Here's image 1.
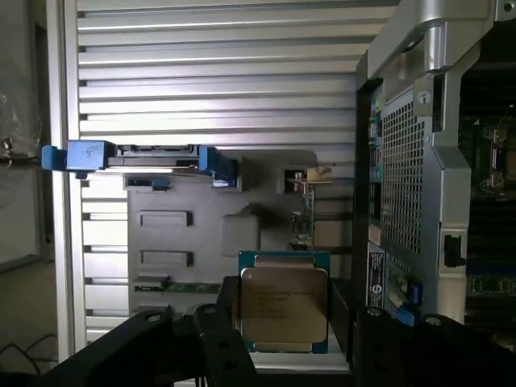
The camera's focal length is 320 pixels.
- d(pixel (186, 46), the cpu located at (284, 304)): 33.2 centimetres
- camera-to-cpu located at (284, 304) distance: 13.8 centimetres
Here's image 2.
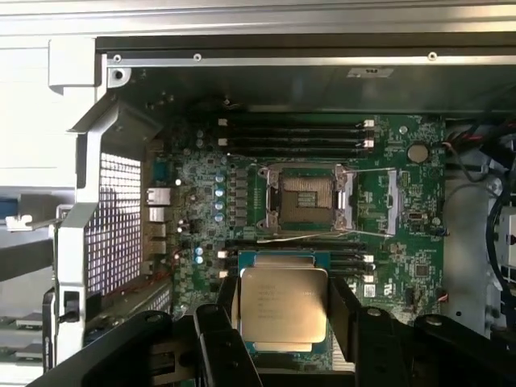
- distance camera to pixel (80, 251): 19.6 centimetres
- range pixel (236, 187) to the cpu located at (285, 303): 21.1 centimetres
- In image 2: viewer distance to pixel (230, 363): 7.3 centimetres
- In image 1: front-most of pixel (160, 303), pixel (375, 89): Pixel (375, 89)
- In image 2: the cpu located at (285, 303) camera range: 13.7 centimetres
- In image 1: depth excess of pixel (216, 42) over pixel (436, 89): 15.9 centimetres
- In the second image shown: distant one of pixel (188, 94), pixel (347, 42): Pixel (188, 94)
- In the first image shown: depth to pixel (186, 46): 36.7 centimetres
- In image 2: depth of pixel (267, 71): 20.5 centimetres
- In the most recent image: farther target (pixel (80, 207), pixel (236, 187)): Pixel (236, 187)
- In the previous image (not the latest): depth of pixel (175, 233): 36.8 centimetres
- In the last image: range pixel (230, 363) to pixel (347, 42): 18.2 centimetres
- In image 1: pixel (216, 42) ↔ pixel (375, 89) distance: 18.7 centimetres
